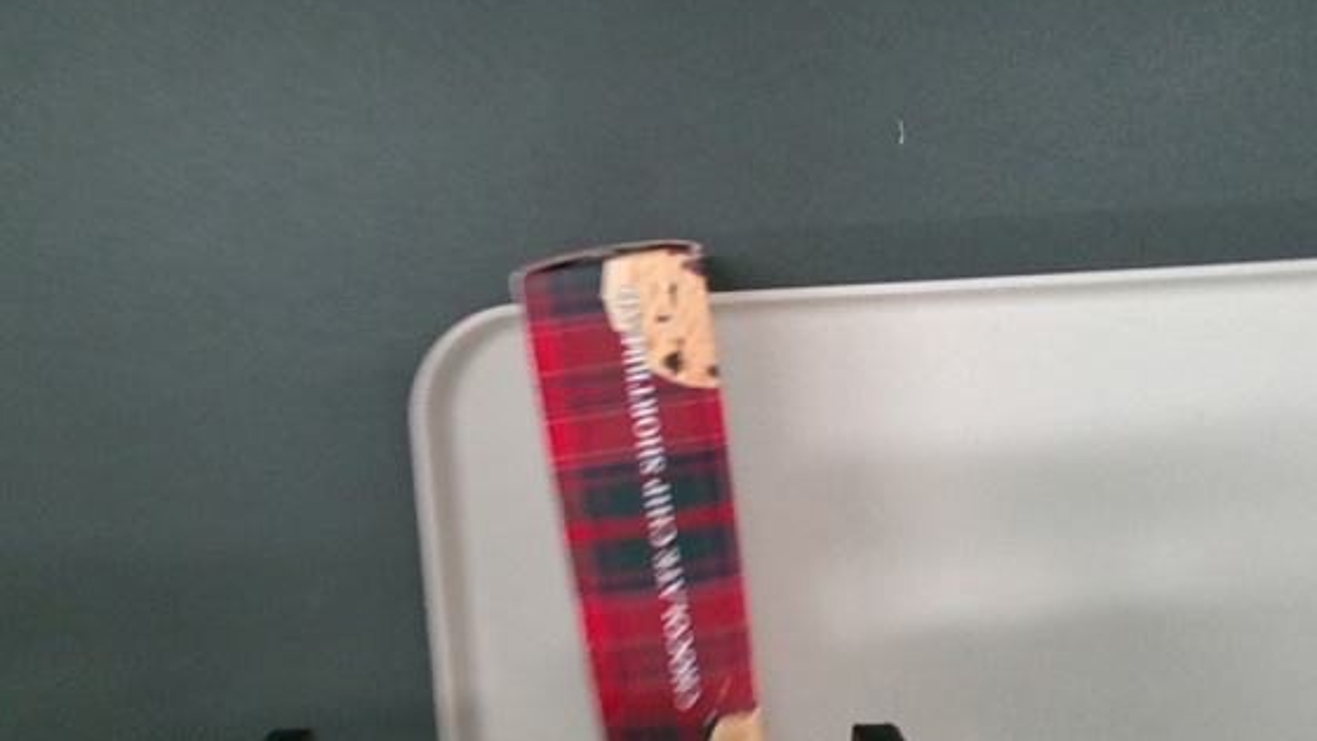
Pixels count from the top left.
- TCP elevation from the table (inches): 5
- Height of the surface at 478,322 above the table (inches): 0
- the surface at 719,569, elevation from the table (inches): 3
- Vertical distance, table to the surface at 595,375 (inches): 3
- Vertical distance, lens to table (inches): 11
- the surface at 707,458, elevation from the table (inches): 3
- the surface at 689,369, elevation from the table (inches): 3
